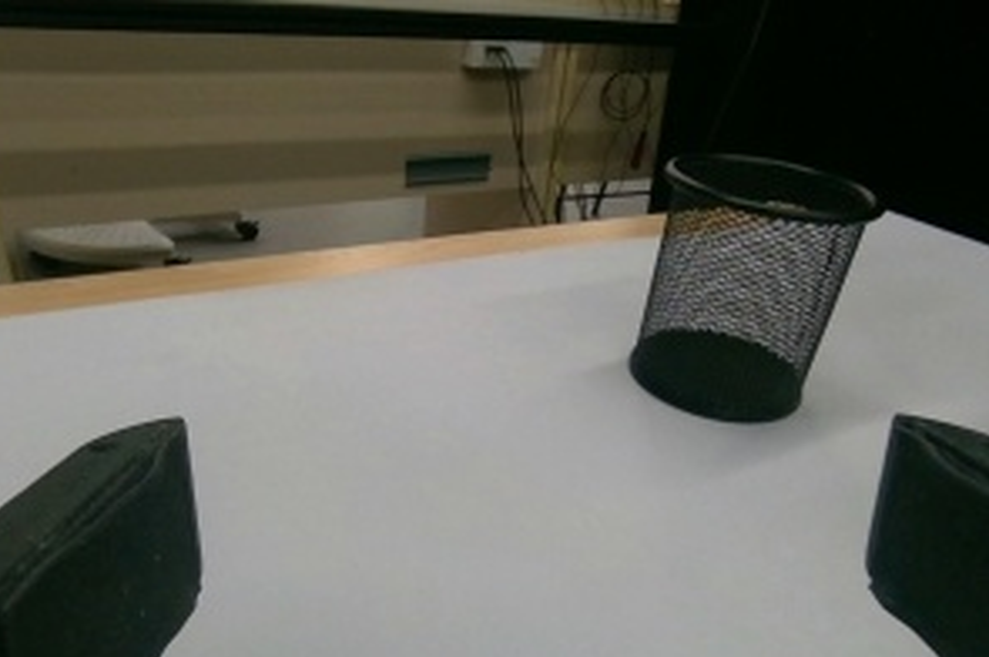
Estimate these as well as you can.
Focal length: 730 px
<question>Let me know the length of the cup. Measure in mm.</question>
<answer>Roughly 126 mm</answer>
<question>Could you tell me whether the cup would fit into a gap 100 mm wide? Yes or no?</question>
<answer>Yes</answer>
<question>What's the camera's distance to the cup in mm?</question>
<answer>Roughly 282 mm</answer>
